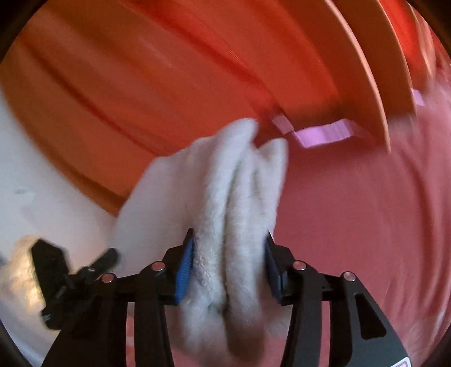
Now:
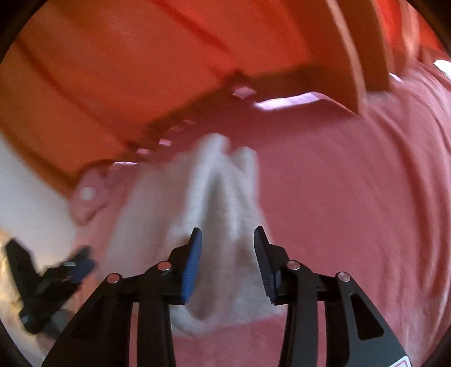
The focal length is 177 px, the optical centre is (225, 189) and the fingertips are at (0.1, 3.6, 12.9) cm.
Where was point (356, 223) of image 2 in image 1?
[370, 246]
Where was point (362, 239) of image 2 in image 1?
[373, 259]
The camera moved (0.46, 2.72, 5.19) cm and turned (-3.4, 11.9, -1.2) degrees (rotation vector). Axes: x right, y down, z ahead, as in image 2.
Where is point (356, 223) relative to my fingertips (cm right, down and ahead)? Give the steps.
Match in image 1: (370, 246)
Lens distortion: too large to triangulate
Estimated depth ~ 15.4 cm
Right of the camera ~ 14.5 cm
Down from the camera ~ 3.7 cm
Offset = (right, down, depth) - fingertips = (14.5, 3.7, 15.4) - (0.1, 3.6, 12.9) = (14.4, 0.1, 2.5) cm
If I closed now, would that point be between the fingertips? no
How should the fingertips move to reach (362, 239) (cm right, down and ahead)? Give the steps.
Match in image 1: (373, 259)
Lens distortion: too large to triangulate
Estimated depth ~ 14.2 cm
Right of the camera ~ 14.7 cm
Down from the camera ~ 5.4 cm
Offset = (right, down, depth) - fingertips = (14.7, 5.4, 14.2) - (0.1, 3.6, 12.9) = (14.6, 1.8, 1.3) cm
If I closed now, would that point be between the fingertips? no
